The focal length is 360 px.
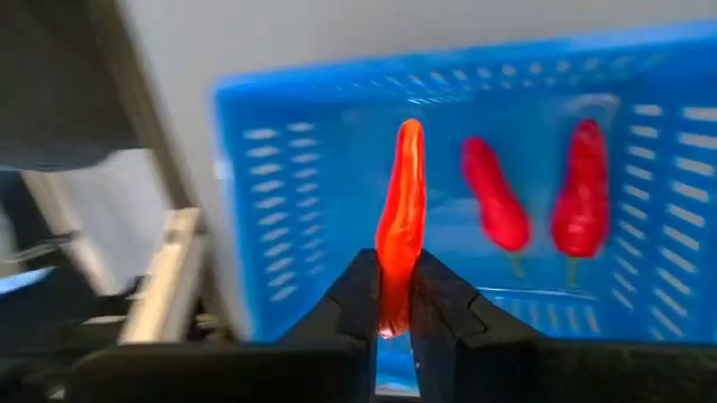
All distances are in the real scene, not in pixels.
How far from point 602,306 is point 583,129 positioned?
0.246 feet

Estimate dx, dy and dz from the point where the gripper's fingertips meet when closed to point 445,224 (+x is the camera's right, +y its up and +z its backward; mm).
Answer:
(29, 8, -56)

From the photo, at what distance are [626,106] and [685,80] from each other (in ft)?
0.075

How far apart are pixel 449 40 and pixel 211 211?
166 mm

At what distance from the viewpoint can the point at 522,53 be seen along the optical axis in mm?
91

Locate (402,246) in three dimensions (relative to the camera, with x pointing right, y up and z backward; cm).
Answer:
(1.0, -1.1, -8.3)

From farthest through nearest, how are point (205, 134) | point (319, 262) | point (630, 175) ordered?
point (205, 134) > point (319, 262) > point (630, 175)

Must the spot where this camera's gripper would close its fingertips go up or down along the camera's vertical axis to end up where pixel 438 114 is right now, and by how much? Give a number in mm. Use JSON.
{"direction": "up", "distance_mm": 54}

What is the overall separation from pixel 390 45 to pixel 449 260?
99 mm

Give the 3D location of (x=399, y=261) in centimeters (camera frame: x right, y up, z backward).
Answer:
(1.0, -1.4, -8.4)

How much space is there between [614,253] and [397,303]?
0.109 meters

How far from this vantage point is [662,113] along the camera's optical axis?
0.112 meters

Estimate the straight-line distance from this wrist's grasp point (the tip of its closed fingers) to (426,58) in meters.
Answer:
0.059

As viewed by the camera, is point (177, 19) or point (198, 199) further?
point (198, 199)

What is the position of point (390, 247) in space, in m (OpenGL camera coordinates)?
(0.008, -0.011, -0.084)

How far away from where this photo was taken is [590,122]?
0.129 m

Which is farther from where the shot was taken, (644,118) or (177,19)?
(177,19)

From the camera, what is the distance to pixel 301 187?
168 millimetres

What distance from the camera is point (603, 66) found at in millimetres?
101

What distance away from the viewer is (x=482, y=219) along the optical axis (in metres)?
0.152

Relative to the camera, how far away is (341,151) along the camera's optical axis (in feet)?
0.570

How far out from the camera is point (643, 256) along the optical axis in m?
0.128

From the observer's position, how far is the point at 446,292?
74 millimetres

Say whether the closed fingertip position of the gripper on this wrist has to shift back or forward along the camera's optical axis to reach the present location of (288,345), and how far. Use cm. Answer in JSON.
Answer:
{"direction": "back", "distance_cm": 7.4}

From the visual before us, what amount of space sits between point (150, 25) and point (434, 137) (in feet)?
0.557

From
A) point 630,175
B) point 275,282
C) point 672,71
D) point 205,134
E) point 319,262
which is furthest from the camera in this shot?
point 205,134

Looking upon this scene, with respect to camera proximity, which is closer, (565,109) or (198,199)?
(565,109)
